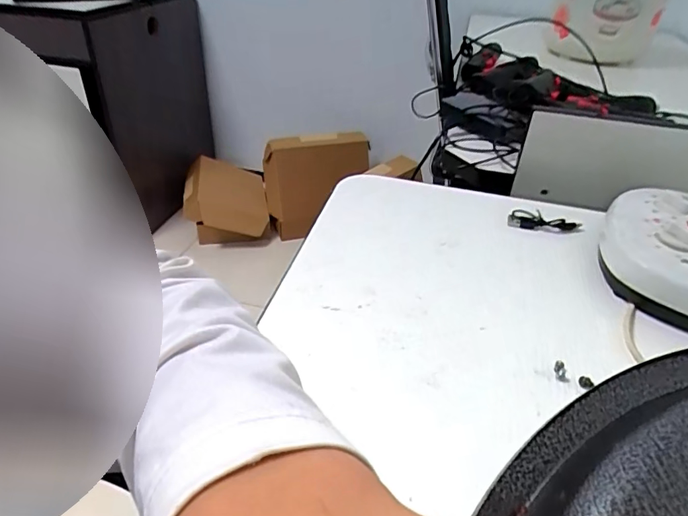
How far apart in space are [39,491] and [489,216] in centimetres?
44.7

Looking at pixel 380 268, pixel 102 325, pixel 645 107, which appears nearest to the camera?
pixel 102 325

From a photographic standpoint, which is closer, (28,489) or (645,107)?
(28,489)

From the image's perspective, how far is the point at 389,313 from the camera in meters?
0.374

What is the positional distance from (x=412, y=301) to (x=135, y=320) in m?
0.205

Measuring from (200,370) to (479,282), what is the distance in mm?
311

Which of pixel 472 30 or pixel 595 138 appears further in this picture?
pixel 472 30

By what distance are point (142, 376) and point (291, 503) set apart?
277mm

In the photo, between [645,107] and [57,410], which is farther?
[645,107]

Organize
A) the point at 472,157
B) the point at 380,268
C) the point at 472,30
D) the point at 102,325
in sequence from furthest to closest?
the point at 472,30 > the point at 472,157 > the point at 380,268 > the point at 102,325

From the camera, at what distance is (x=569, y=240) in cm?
48.1

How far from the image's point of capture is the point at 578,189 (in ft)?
1.908

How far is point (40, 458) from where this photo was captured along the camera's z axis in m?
0.326

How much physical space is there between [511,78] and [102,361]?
32.55 inches

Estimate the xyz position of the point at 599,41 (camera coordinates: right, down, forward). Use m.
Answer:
(0.539, -0.458, 1.025)

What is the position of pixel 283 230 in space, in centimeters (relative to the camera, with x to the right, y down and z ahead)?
(-20.2, -9.2, 161.8)

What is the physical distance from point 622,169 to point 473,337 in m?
0.345

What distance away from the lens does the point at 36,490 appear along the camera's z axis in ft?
1.088

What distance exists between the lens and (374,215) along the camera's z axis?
19.50 inches

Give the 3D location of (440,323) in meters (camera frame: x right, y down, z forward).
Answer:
(0.075, 0.051, 0.373)

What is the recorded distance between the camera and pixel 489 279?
1.384ft

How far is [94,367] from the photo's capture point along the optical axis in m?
0.323

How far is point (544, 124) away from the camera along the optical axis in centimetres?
54.7
